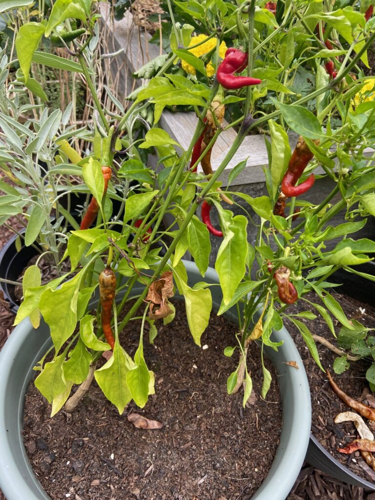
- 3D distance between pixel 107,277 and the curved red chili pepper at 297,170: 23.7 cm
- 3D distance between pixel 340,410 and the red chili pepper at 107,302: 44.7 cm
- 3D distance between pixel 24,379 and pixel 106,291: 25.4 cm
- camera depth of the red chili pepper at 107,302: 61.1 cm
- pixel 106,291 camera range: 58.7 cm
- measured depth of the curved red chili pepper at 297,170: 56.1 cm
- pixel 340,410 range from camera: 83.1 cm
